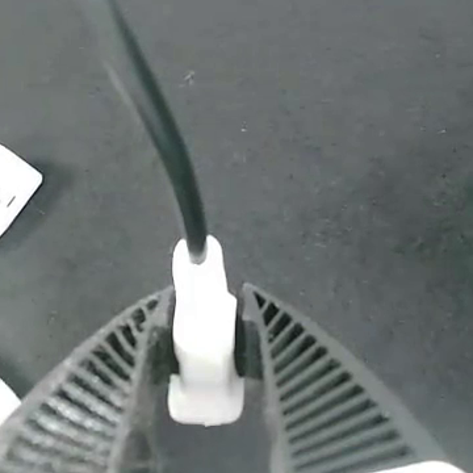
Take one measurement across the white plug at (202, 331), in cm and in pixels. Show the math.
Actual span: about 1.3 cm
Endpoints: (172, 331), (234, 331)
Span in the image = 234 - 172 = 62 px
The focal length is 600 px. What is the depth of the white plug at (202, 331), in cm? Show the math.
Depth = focal length * actual span / span in the image = 600 * 1.3 / 62 = 12.6 cm
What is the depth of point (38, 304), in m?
0.27
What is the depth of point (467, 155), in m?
0.23
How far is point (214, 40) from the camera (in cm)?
29.8
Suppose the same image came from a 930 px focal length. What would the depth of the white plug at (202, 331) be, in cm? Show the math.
Depth = focal length * actual span / span in the image = 930 * 1.3 / 62 = 19.5 cm
